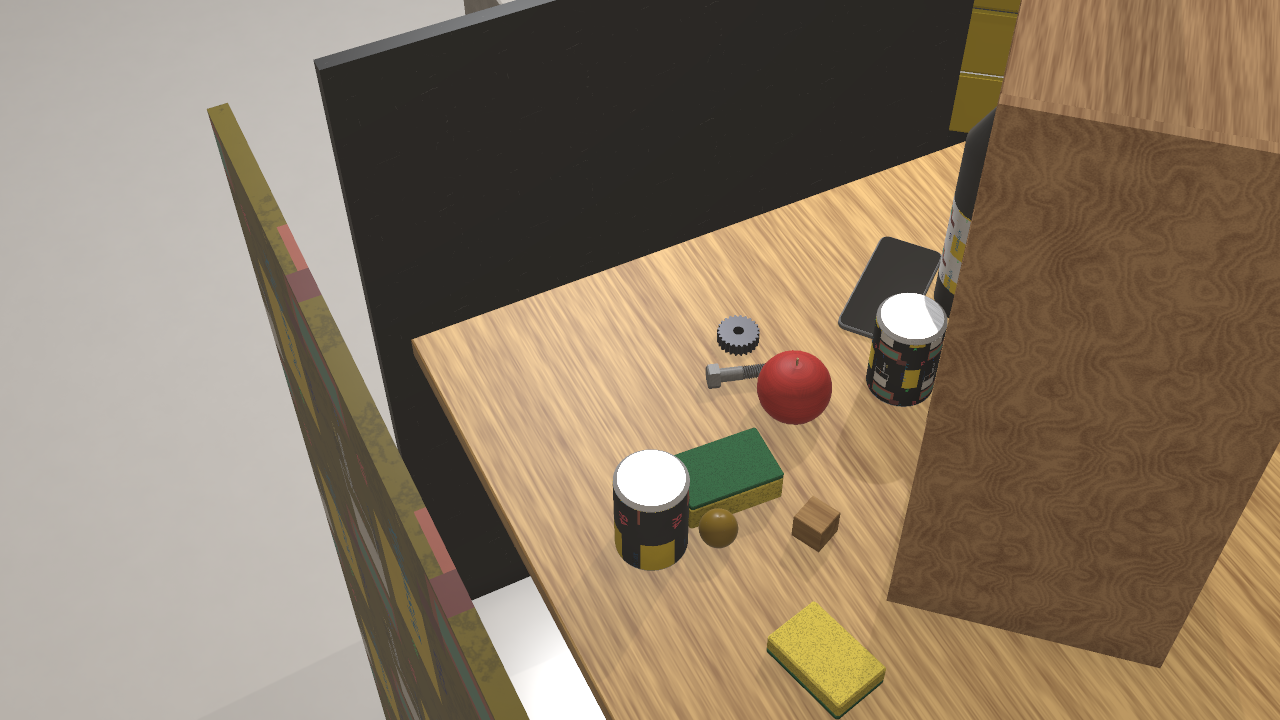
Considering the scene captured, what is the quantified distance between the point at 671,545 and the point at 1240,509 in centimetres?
52.1

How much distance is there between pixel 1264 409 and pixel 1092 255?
0.195m

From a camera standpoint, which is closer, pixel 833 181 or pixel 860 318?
pixel 860 318

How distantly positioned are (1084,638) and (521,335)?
2.257ft

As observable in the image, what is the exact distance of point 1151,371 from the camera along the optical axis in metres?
1.109

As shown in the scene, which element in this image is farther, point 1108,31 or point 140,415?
point 140,415

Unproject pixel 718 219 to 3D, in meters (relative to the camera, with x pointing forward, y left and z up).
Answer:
(2.003, -0.107, 0.192)

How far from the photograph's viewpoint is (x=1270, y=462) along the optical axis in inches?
60.88

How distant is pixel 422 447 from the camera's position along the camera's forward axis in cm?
205.2

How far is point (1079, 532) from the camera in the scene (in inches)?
50.19

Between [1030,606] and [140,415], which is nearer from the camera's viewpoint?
[1030,606]

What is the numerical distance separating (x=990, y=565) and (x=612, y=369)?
1.606ft

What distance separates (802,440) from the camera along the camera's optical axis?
1570 millimetres

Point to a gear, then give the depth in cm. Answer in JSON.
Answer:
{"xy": [738, 335], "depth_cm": 164.8}

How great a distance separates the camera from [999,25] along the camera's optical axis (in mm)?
2697

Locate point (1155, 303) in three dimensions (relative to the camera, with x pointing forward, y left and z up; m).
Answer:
(1.058, -0.372, 0.041)

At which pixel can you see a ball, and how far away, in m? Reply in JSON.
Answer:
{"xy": [718, 528], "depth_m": 1.453}

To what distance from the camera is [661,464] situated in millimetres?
1413

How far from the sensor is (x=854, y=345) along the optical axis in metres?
1.658
